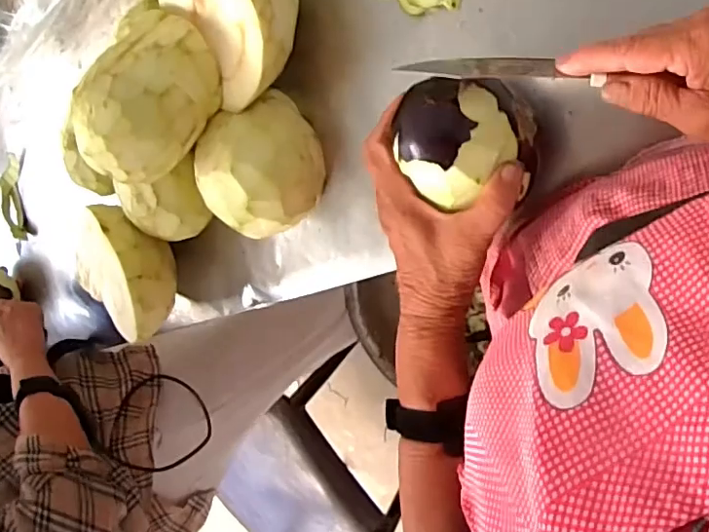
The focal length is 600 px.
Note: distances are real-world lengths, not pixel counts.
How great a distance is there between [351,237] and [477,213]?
19.0cm

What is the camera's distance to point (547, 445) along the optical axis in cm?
21.2

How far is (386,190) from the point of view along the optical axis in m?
0.38

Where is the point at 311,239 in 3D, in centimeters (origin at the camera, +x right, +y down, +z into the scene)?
(-4.0, -2.2, 54.5)

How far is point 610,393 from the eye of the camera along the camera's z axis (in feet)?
0.70

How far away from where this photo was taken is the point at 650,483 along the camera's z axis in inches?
7.06

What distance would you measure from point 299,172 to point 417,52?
0.13m

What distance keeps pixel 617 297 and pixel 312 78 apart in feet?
1.17

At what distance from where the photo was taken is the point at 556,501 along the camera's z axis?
19.6 cm

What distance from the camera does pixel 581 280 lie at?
0.832 feet

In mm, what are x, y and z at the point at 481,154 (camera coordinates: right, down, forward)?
(72, -63, 331)

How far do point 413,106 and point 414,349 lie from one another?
0.15 meters

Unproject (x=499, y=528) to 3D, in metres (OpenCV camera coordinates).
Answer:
(0.052, 0.114, 0.238)

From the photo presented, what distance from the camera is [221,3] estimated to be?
1.369 ft

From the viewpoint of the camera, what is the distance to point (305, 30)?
1.638ft

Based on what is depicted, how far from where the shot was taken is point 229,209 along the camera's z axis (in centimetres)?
47.9

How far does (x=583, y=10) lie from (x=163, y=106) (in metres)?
0.32
